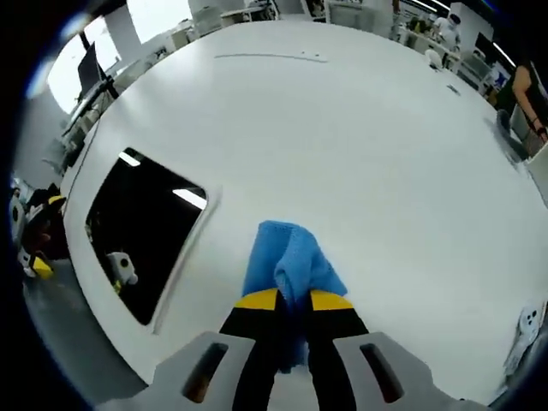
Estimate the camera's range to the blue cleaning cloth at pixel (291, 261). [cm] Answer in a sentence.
From where the picture was taken, the blue cleaning cloth at pixel (291, 261) is about 10.2 centimeters away.

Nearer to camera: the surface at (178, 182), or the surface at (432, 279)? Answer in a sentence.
Of the two, the surface at (178, 182) and the surface at (432, 279), the one nearest the camera is the surface at (432, 279).

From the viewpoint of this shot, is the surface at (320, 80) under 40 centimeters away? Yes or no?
yes

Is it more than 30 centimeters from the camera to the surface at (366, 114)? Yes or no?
no

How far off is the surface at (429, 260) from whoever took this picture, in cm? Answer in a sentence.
Along the camera's viewing axis, the surface at (429, 260) is 12.7 centimeters out.

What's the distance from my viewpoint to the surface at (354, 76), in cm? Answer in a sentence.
By my estimate, the surface at (354, 76) is 23.8 centimeters from the camera.

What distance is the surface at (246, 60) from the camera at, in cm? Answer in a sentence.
The estimated depth of the surface at (246, 60) from the camera is 28.1 centimeters.

